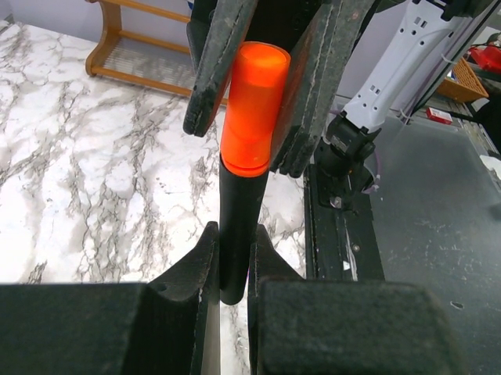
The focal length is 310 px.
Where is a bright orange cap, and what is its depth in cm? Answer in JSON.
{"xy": [261, 64], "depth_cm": 8.0}
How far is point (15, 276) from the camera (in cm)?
39.3
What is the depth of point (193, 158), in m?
0.592
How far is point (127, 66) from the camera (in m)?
0.710
